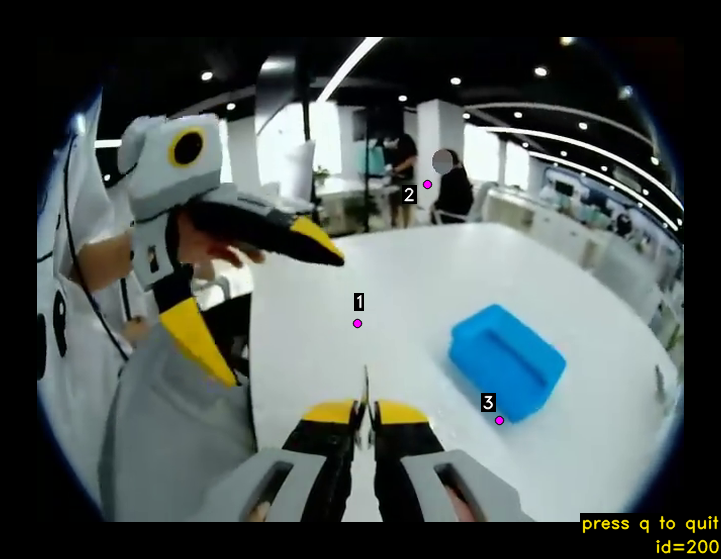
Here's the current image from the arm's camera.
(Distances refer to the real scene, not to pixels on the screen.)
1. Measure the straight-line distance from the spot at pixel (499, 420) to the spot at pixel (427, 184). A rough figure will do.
4074 millimetres or so.
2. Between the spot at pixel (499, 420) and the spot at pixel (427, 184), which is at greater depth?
It would be the spot at pixel (427, 184).
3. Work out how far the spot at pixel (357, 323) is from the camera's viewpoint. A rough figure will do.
It's about 378 millimetres away.
